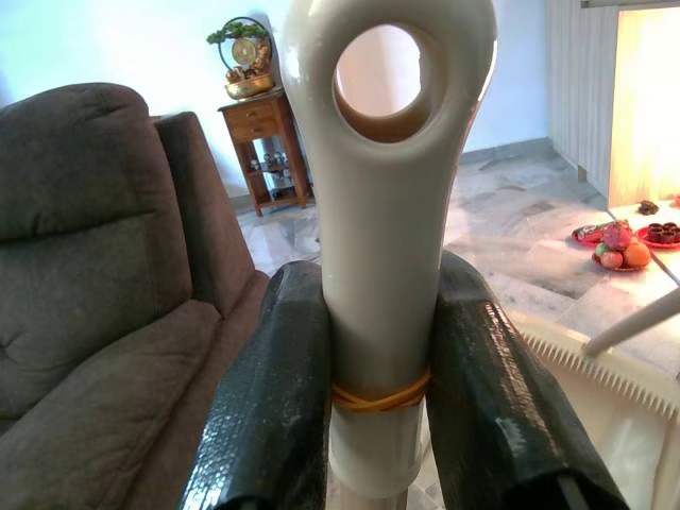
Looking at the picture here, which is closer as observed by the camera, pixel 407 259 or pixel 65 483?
pixel 407 259

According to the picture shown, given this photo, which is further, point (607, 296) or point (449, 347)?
point (607, 296)

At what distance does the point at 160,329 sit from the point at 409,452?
765 mm

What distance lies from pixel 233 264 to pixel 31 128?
1.404ft

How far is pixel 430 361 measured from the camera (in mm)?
79

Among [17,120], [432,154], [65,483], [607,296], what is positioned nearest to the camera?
[432,154]

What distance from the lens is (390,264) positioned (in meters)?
0.068

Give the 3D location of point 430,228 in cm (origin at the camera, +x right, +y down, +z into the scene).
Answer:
(1.4, -0.4, 6.7)

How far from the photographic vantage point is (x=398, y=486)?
102 mm

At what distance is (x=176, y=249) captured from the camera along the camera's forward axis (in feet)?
2.632

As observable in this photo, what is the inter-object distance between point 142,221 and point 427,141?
2.651 feet

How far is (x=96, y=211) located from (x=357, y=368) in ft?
2.725

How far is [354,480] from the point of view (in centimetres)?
9.8

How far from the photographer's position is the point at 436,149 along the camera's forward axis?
0.061 m

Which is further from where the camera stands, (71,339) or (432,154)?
(71,339)

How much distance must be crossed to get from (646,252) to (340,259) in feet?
5.498

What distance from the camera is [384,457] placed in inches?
3.68

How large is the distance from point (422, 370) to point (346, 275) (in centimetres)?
2.5

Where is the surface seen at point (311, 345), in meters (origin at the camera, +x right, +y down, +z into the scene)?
(-0.005, 0.014, 0.066)

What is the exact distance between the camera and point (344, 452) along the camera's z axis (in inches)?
3.68

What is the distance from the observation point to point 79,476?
19.16 inches

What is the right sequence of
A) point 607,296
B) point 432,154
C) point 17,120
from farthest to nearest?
1. point 607,296
2. point 17,120
3. point 432,154

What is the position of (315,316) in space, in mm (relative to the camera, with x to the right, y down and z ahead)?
(-5, 10, 72)
